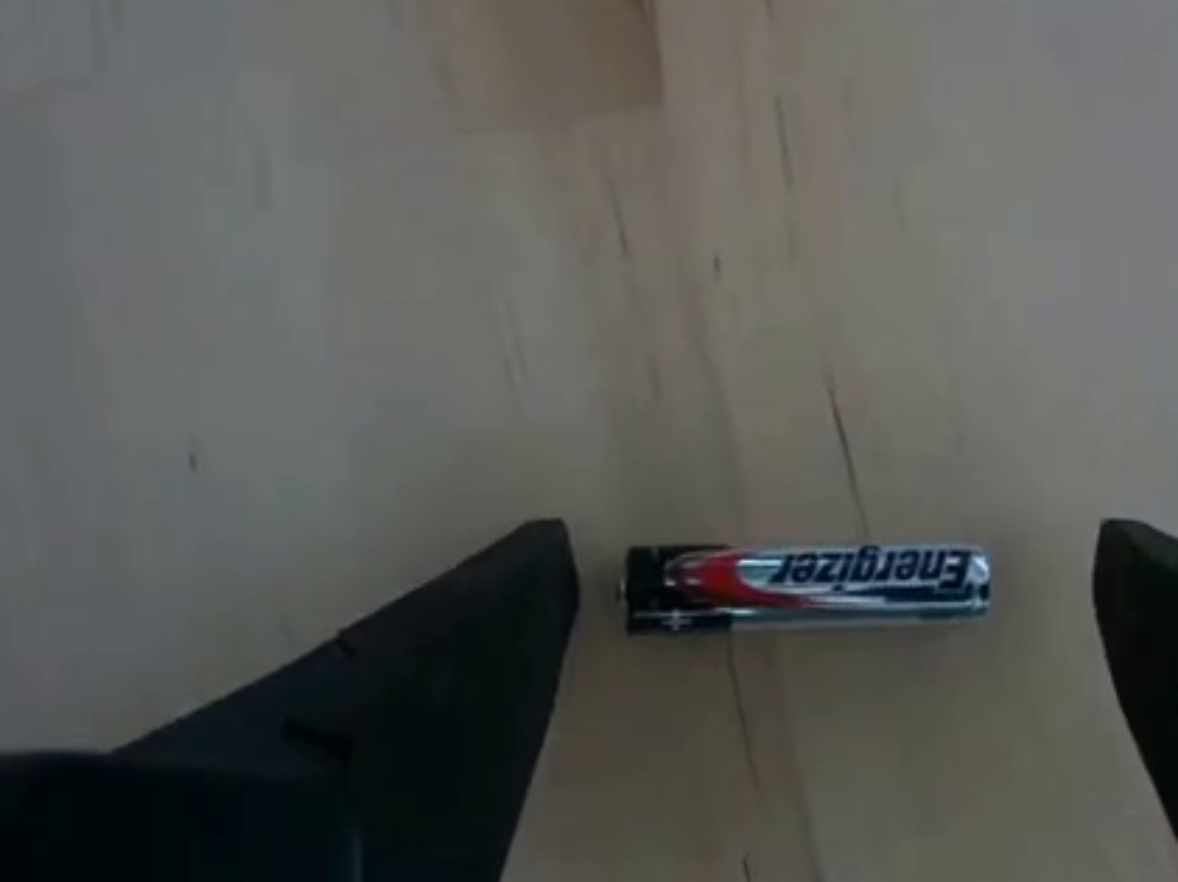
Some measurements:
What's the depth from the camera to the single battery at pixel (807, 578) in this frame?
106 mm or so.
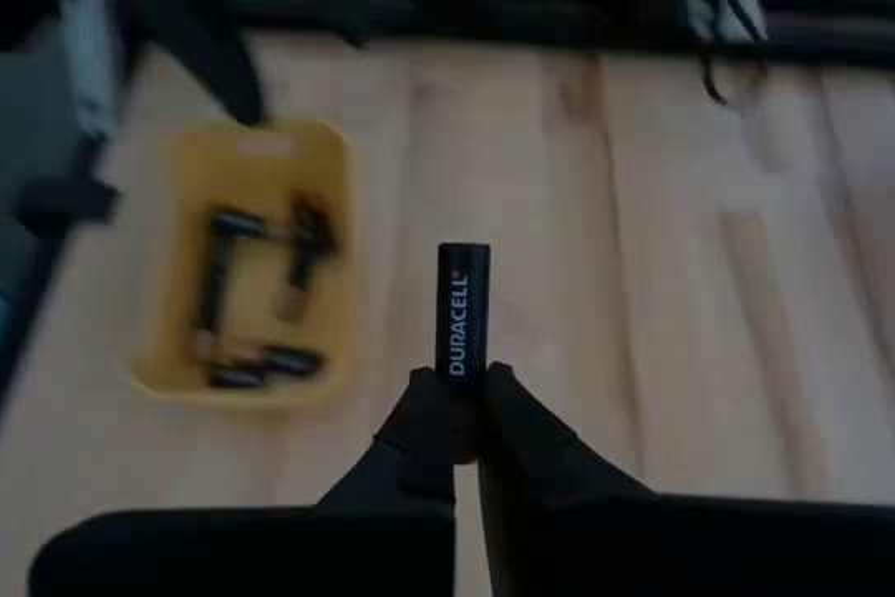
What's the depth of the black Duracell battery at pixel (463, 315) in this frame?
98 mm or so.
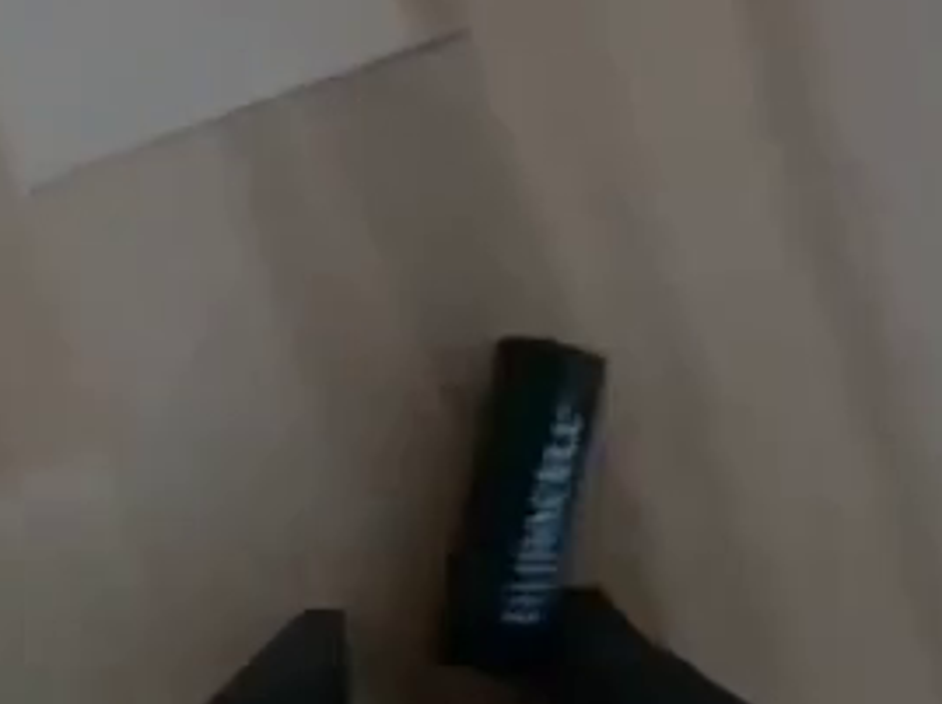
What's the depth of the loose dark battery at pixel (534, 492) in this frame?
86 mm or so.
